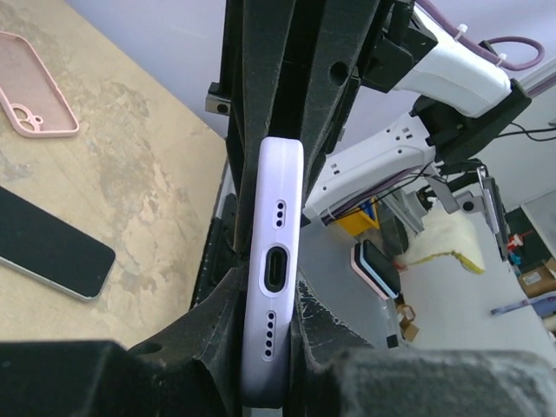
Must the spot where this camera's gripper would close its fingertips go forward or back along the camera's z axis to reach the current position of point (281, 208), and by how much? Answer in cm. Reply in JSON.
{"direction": "back", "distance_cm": 5.2}

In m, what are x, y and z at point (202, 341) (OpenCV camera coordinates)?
(-0.015, 0.027, 0.076)

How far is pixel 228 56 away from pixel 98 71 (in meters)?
0.489

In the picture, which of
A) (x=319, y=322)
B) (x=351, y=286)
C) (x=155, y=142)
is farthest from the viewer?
(x=351, y=286)

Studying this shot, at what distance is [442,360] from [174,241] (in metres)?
0.515

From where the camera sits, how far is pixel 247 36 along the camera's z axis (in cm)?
14.7

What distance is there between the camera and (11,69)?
1.510 feet

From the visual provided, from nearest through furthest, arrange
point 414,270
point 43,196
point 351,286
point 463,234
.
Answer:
1. point 43,196
2. point 351,286
3. point 463,234
4. point 414,270

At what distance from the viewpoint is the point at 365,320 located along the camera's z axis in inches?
32.02

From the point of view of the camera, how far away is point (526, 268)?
8.508 ft

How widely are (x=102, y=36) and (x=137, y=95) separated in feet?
0.403

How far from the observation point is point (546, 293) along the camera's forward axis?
2392 millimetres

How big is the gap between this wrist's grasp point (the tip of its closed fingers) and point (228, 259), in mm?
431

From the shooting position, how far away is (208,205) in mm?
622

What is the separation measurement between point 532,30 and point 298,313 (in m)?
0.777

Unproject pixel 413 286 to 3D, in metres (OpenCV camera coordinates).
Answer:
(1.101, 0.629, 2.978)

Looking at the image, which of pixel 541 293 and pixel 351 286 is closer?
pixel 351 286

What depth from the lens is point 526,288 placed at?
2.478m

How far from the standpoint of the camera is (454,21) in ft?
2.074

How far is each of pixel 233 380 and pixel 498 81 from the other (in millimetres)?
421

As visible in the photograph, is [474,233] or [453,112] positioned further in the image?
[474,233]

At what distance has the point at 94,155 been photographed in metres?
0.492

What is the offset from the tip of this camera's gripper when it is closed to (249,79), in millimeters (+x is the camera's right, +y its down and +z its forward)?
(-8, -78, 3)

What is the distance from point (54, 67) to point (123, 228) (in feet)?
0.825

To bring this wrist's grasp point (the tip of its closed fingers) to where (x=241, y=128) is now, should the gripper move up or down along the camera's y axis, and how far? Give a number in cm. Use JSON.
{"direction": "up", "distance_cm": 6.5}

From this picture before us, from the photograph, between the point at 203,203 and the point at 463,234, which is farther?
the point at 463,234

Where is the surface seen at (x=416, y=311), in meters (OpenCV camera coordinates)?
(1.080, 0.802, 2.862)
